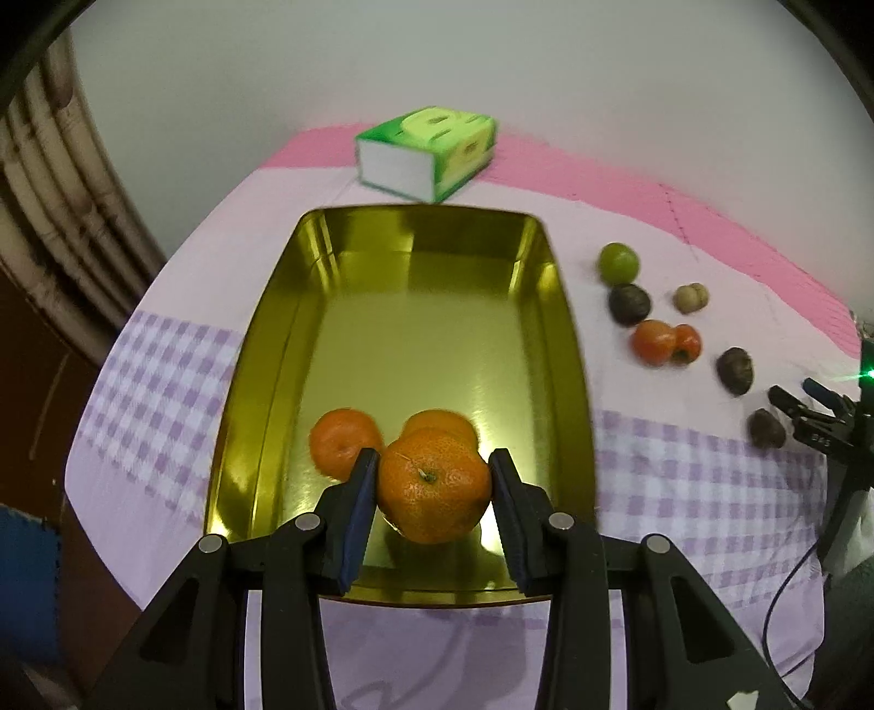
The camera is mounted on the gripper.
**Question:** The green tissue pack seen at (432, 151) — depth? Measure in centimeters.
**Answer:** Depth: 24.6 cm.

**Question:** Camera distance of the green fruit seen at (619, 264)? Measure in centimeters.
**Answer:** About 23.1 cm.

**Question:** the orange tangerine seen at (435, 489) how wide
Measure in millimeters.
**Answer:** Close to 36 mm.

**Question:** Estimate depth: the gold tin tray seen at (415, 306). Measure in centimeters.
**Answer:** It's roughly 23.2 cm from the lens.

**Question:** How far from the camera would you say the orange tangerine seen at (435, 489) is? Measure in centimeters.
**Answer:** 9.6 cm from the camera.

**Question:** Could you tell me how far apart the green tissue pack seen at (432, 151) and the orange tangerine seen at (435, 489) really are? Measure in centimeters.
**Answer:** About 27.1 cm apart.

